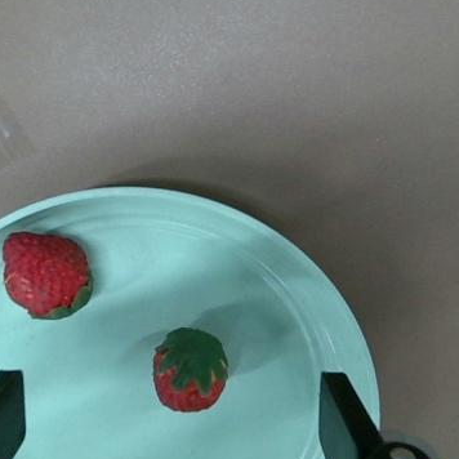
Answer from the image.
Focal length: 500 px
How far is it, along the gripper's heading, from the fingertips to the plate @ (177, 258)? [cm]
4.7 cm or so.
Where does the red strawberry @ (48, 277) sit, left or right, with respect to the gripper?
Left, no doubt.
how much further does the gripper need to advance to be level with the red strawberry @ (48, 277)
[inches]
0.8 in more.
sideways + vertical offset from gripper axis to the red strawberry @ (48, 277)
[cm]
It's 4.7 cm to the left and 3.0 cm up in the gripper's frame.
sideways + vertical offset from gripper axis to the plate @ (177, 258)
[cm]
Aligning the claw with the plate @ (177, 258) in the tool frame takes 0.1 cm to the left and 3.1 cm up.
